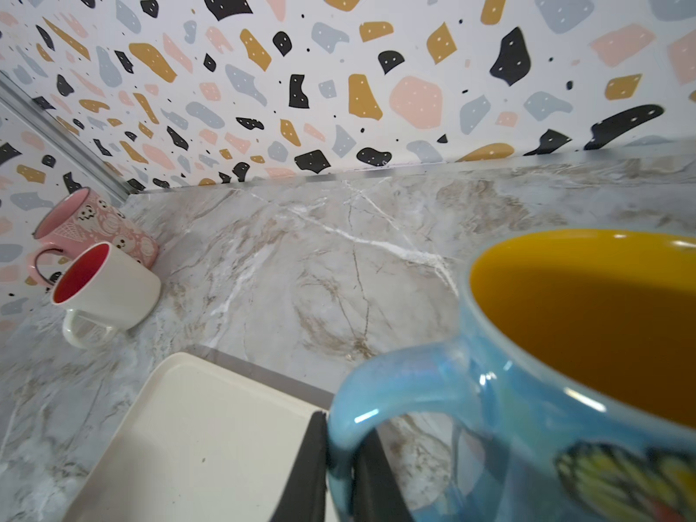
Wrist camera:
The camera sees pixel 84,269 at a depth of 37.1 cm.
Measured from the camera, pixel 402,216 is 31.8 cm away.
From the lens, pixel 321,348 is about 26.5 cm away.
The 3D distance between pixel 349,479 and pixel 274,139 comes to 43.2 cm.
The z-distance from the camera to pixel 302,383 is 25.3 cm.
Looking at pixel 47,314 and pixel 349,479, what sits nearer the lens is pixel 349,479.
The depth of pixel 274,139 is 43.1 cm.
